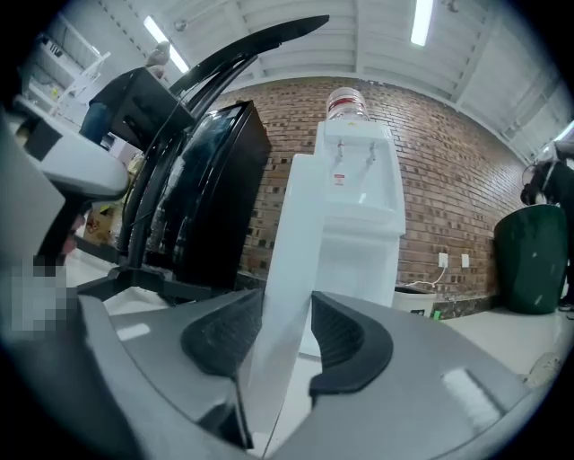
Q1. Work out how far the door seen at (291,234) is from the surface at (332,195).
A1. 35.0cm

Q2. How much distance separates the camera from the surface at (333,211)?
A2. 35.5cm

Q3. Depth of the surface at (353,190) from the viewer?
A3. 39.7cm

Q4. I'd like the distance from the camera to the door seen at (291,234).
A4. 10.7cm

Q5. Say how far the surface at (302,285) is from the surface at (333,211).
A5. 29.2cm

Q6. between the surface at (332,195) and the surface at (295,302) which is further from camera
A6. The surface at (332,195)

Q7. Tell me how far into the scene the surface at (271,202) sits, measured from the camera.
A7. 85.0cm

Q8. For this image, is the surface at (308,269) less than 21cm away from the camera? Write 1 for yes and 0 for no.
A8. 1

